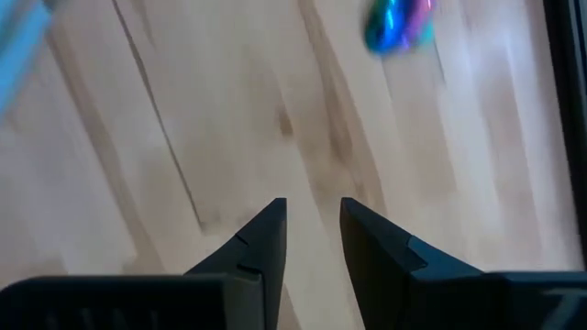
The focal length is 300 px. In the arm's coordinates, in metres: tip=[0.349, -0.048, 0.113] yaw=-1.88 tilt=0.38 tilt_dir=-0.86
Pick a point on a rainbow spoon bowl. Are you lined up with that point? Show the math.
Rainbow spoon bowl: pixel (394, 22)
Spot straight below the gripper: (274, 182)
Gap right in the image ≈ 0.091 m
Gap up in the image ≈ 0.123 m
Image right, in the arm's axes = (cos(yaw), sin(yaw)) = (cos(-1.88), sin(-1.88)) = (-0.304, -0.953)
Image up, in the arm's axes = (-sin(yaw), cos(yaw)) = (0.953, -0.304)
Move = gap right · image right + gap up · image up = 0.091 · (-0.304, -0.953) + 0.123 · (0.953, -0.304) = (0.090, -0.124) m
New position = tip + move = (0.349, -0.048) + (0.090, -0.124) = (0.439, -0.172) m
Length of the move = √(0.090² + (-0.124)²) = 0.153 m
Lined up (within 0.02 m)? 0.153 ≥ 0.02, so no
